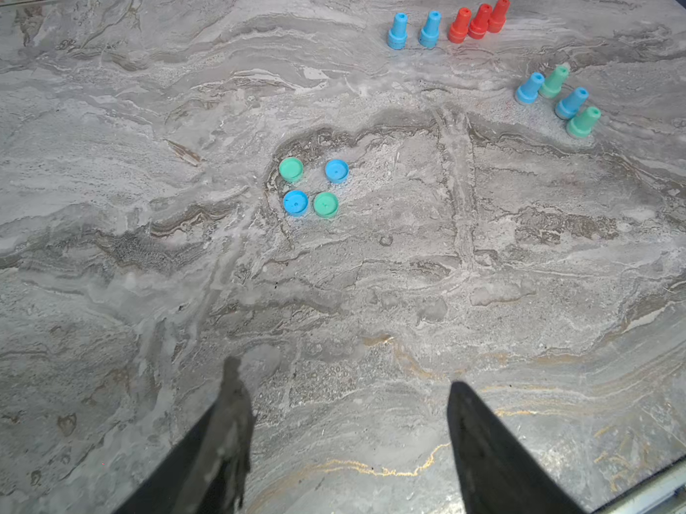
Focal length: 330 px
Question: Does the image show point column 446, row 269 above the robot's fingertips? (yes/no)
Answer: Yes.

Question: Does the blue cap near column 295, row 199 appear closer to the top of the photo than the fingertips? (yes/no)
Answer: Yes.

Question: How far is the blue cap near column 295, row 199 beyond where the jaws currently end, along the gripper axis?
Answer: Approx. 10 in.

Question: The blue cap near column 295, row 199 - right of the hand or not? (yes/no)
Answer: No.

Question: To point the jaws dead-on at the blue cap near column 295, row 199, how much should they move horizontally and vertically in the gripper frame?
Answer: 2 in left, 2 in down.

